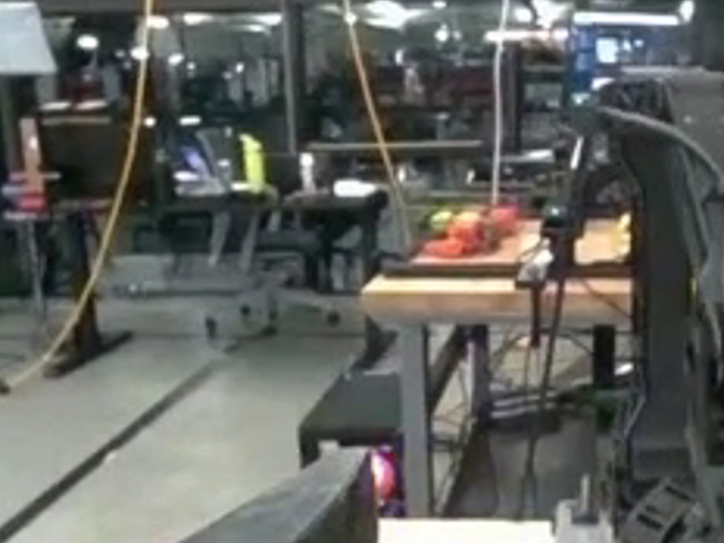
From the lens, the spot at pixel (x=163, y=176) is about 4.7 m away.
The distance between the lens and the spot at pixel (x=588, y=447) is 3.0 m.
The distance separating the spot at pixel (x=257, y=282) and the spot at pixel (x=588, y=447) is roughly 2.6 m.
